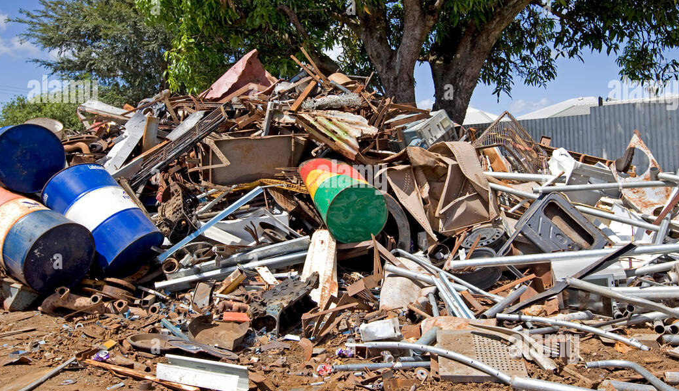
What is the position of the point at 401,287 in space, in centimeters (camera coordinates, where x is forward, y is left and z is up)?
(496, -59, -88)

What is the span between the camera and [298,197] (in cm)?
624

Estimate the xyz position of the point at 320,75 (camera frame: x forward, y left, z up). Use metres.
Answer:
(8.16, 0.29, 1.84)

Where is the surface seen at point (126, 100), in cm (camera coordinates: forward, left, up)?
(2029, 807, 359)

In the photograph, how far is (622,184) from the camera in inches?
222

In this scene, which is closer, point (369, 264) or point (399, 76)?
point (369, 264)

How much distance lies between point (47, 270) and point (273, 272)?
2.18 m

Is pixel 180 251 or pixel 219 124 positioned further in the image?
pixel 219 124

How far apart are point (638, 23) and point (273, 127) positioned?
8653mm

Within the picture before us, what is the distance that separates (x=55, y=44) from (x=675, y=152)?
22268mm

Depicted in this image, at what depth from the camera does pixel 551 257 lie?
186 inches

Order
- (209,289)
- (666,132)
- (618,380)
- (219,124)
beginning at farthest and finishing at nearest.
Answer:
(666,132) > (219,124) > (209,289) > (618,380)

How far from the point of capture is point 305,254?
5681 millimetres

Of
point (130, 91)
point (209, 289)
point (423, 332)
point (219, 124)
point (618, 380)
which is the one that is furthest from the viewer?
point (130, 91)

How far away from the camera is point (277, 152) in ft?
21.7

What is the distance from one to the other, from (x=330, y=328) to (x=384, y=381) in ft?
3.45

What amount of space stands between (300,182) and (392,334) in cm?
277

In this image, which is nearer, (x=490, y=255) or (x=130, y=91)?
(x=490, y=255)

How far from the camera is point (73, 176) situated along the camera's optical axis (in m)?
5.67

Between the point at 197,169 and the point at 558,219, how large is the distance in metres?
4.11

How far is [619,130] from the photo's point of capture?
1122cm

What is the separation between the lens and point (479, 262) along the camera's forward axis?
474 centimetres

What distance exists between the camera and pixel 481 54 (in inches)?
426
